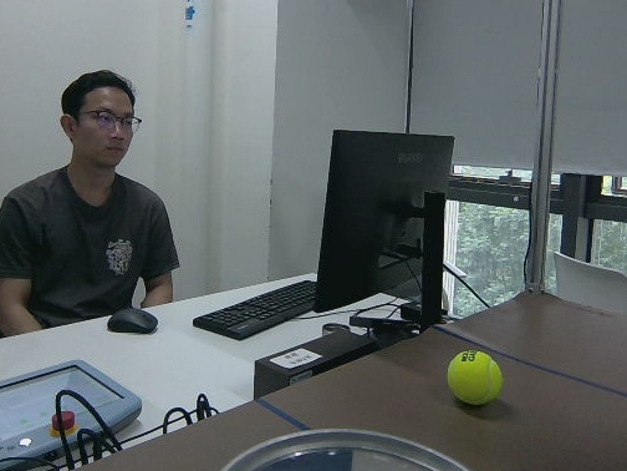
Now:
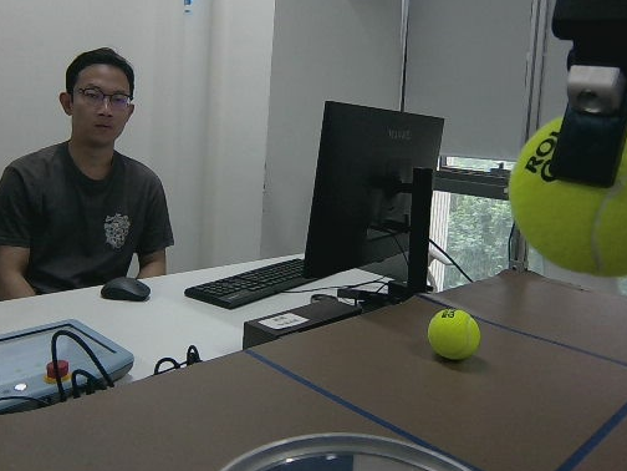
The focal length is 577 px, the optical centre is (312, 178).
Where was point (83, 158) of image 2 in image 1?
[83, 185]
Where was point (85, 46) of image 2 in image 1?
[86, 67]
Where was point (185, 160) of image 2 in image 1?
[190, 176]
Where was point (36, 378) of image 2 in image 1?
[41, 430]
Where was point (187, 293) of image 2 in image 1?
[195, 323]
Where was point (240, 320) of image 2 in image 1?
[251, 355]
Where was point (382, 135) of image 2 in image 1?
[392, 160]
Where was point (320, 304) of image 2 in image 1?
[332, 336]
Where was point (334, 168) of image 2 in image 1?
[344, 199]
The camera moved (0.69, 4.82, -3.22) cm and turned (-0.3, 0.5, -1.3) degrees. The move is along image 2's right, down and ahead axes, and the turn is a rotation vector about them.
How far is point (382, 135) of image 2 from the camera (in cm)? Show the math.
Same point in image 1: (392, 160)
Lens distortion: small
With the camera's turn undone = (392, 160) rotated by (0.3, -0.5, 1.3) degrees = (387, 159)
Parallax in y = 159 − 135 = 24 px
Pixels from centre = 159 − 178 = -19 px
Depth = (focal length × move down − pixels from centre × move ahead) ÷ parallax = (577 × 4.82 − (-19) × (-3.22)) ÷ 24 = (2781.14 − 61.18) ÷ 24 = 2719.96 ÷ 24 = 113.3 cm
